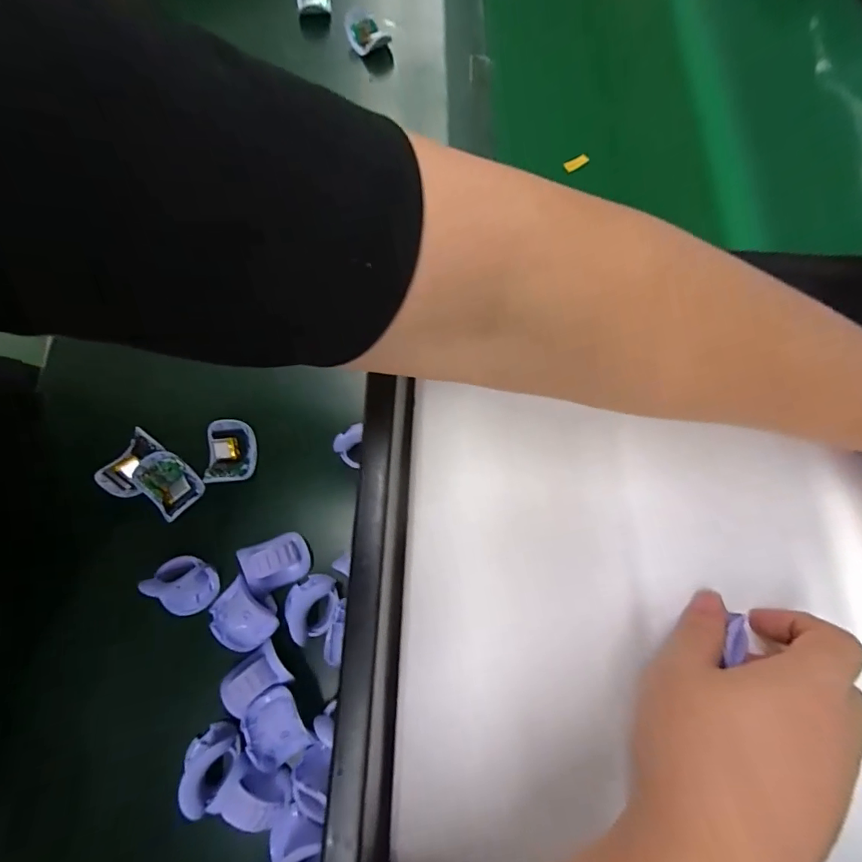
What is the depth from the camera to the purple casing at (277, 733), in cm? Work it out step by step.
Edge pixels: (256, 699), (288, 762)
Physical span parallel to the image plane ~ 3.9 cm
Span in the image = sqrt((288 - 256)**2 + (762 - 699)**2) = 71 px
Focal length ~ 460 px
Distance = focal length * physical span / span in the image = 460 * 3.9 / 71 = 25.3 cm
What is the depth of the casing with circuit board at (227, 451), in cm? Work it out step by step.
Edge pixels: (230, 419), (230, 482)
Physical span parallel to the image plane ~ 4.2 cm
Span in the image = 482 - 419 = 63 px
Distance = focal length * physical span / span in the image = 460 * 4.2 / 63 = 30.7 cm
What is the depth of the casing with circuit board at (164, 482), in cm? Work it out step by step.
Edge pixels: (144, 457), (190, 507)
Physical span parallel to the image plane ~ 4.4 cm
Span in the image = sqrt((190 - 144)**2 + (507 - 457)**2) = 68 px
Distance = focal length * physical span / span in the image = 460 * 4.4 / 68 = 29.8 cm
